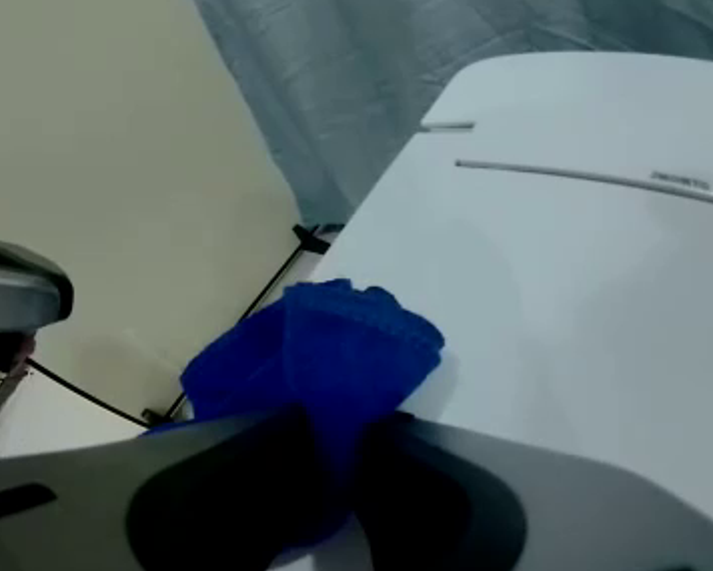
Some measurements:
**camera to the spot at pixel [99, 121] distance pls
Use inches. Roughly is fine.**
That's 18 inches.

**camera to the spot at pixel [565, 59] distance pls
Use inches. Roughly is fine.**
That's 8 inches.

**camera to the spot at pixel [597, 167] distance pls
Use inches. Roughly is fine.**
That's 5 inches.

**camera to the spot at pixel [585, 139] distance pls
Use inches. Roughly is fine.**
That's 6 inches.

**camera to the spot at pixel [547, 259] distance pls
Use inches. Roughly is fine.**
That's 5 inches.

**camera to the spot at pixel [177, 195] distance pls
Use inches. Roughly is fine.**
That's 25 inches.

